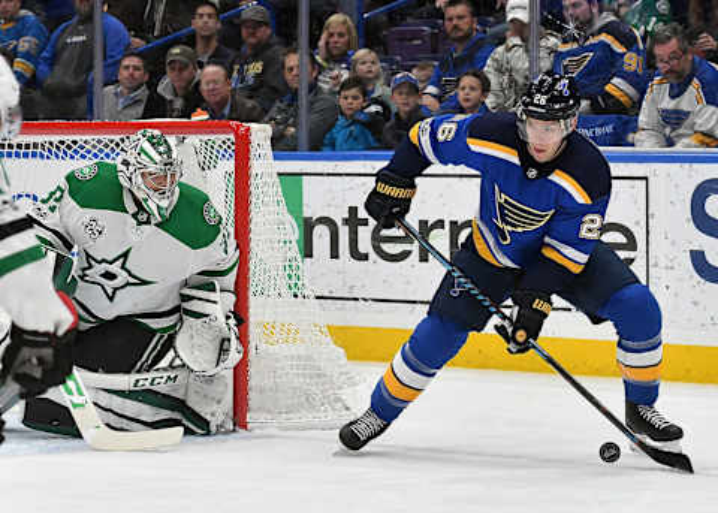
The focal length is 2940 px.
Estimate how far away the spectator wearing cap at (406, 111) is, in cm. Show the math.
Endpoints: (405, 72), (392, 148)
Actual size ≈ 33.1 cm
Size in pixels = √((405 - 392)² + (148 - 72)²) = 77 px
Distance from the camera = focal length × actual size / size in pixels = 2940 × 33.1 / 77 = 1263.8 cm
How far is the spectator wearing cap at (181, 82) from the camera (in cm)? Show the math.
Endpoints: (174, 46), (180, 118)
Actual size ≈ 34.1 cm
Size in pixels = √((180 - 174)² + (118 - 46)²) = 72 px
Distance from the camera = focal length × actual size / size in pixels = 2940 × 34.1 / 72 = 1392.4 cm
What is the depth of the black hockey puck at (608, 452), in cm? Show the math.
Endpoints: (598, 452), (621, 452)
Actual size ≈ 6.3 cm
Size in pixels = 621 - 598 = 23 px
Distance from the camera = focal length × actual size / size in pixels = 2940 × 6.3 / 23 = 805.3 cm
